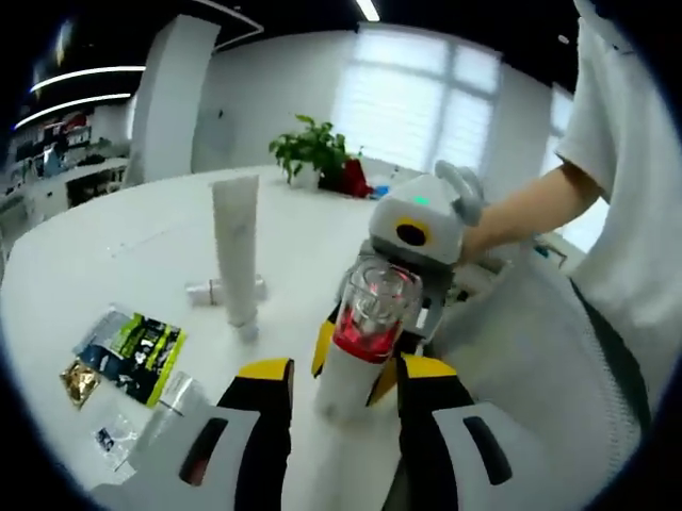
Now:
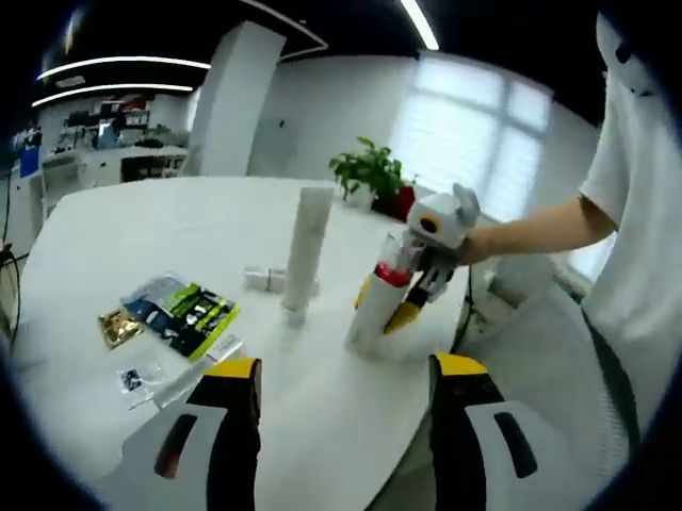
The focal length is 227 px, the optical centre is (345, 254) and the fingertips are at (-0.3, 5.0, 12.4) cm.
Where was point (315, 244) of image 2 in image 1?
[247, 244]
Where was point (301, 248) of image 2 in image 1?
[228, 254]
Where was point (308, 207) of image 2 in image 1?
[228, 206]
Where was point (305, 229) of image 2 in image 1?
[228, 232]
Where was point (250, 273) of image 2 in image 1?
[191, 288]
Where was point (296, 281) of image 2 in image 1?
[234, 294]
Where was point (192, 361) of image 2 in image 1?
[151, 407]
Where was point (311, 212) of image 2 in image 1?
[233, 211]
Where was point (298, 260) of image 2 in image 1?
[230, 267]
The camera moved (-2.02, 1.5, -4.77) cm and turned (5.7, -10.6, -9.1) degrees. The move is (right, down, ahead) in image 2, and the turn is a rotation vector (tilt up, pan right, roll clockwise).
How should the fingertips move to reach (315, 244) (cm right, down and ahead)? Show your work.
In image 1: (247, 244)
Lens distortion: too large to triangulate
Depth by eye: about 26.3 cm
Right of the camera = (x - centre x) * depth / focal length = (315 - 345) * 26.3 / 227 = -3.5 cm
Down from the camera = (y - centre y) * depth / focal length = (244 - 254) * 26.3 / 227 = -1.2 cm
Offset = (right, down, depth) - fingertips = (-3.5, -1.2, 26.3) - (-0.3, 5.0, 12.4) = (-3.2, -6.2, 13.9) cm
Would the fingertips close on that exact spot? no
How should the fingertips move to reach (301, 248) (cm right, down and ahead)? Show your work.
In image 1: (228, 254)
Lens distortion: too large to triangulate
Depth by eye: about 24.8 cm
Right of the camera = (x - centre x) * depth / focal length = (301 - 345) * 24.8 / 227 = -4.8 cm
Down from the camera = (y - centre y) * depth / focal length = (248 - 254) * 24.8 / 227 = -0.7 cm
Offset = (right, down, depth) - fingertips = (-4.8, -0.7, 24.8) - (-0.3, 5.0, 12.4) = (-4.5, -5.7, 12.4) cm
Would the fingertips close on that exact spot? no
